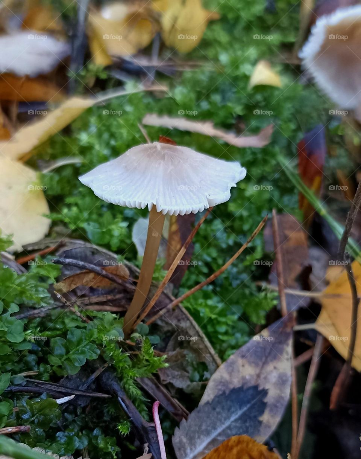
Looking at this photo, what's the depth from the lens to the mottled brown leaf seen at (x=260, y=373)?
~0.100 metres
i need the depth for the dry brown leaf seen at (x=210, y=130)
~0.119 metres
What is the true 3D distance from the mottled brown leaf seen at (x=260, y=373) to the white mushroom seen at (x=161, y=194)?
~0.046 metres
